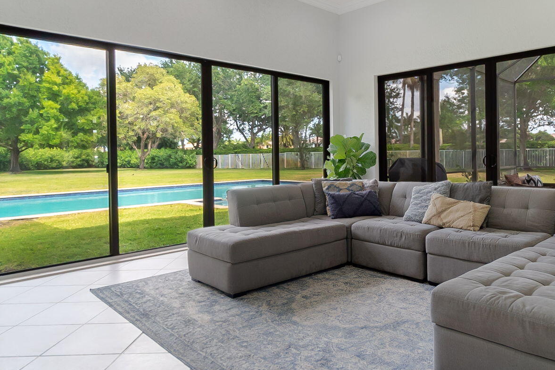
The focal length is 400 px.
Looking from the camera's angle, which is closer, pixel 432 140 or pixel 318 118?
pixel 432 140

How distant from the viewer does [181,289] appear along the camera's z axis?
140 inches

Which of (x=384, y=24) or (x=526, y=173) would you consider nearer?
(x=526, y=173)

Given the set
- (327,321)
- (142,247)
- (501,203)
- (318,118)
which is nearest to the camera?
(327,321)

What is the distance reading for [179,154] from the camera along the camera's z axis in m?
5.00

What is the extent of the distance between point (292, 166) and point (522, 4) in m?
3.70

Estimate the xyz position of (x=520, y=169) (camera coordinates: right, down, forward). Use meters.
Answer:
(2.95, -0.18, 4.39)

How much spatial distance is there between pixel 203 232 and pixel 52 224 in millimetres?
2049

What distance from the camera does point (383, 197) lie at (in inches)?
175

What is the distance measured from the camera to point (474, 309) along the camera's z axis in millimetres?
1691

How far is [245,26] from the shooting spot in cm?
526

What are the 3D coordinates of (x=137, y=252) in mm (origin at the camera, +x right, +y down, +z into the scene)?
(-1477, 719, 4800)

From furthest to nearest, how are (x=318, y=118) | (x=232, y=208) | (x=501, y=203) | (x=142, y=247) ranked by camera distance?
(x=318, y=118) → (x=142, y=247) → (x=232, y=208) → (x=501, y=203)

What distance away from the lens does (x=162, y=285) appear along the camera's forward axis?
369 centimetres

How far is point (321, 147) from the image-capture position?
252 inches

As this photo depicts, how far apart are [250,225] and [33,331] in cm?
177

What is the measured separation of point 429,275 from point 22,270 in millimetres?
3708

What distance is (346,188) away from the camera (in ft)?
14.6

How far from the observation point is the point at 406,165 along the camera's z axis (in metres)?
5.64

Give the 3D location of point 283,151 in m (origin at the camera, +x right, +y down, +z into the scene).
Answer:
(0.14, -0.51, 5.94)

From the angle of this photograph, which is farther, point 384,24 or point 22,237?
point 384,24

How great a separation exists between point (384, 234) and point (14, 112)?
3603 millimetres

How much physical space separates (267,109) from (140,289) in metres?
3.04
